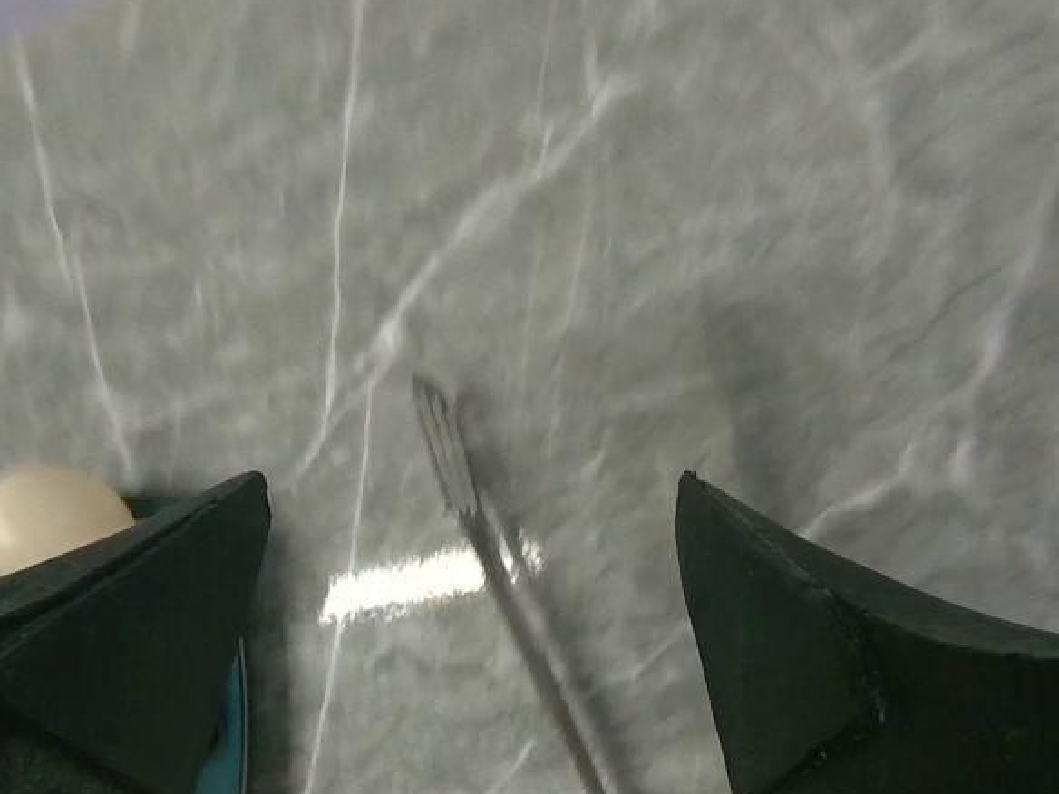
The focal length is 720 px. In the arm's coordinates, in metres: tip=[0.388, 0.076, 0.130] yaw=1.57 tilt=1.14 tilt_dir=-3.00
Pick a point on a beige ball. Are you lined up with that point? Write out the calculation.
Beige ball: at (40, 510)
Going straight down, the gripper lands at: (585, 532)
Error right in the picture ≈ -0.196 m
Error up in the picture ≈ 0.008 m
Picture right, in the arm's axes = (cos(yaw), sin(yaw)) = (cos(1.57), sin(1.57)) = (0.001, 1.000)
Picture up, in the arm's axes = (-sin(yaw), cos(yaw)) = (-1.000, 0.001)
Move = error right × picture right + error up × picture up = -0.196 × (0.001, 1.000) + 0.008 × (-1.000, 0.001) = (-0.008, -0.196) m
Target = tip + move = (0.388, 0.076) + (-0.008, -0.196) = (0.380, -0.120) m
Length of the move = √((-0.008)² + (-0.196)²) = 0.196 m
Lined up (within 0.02 m)? 0.196 ≥ 0.02, so no
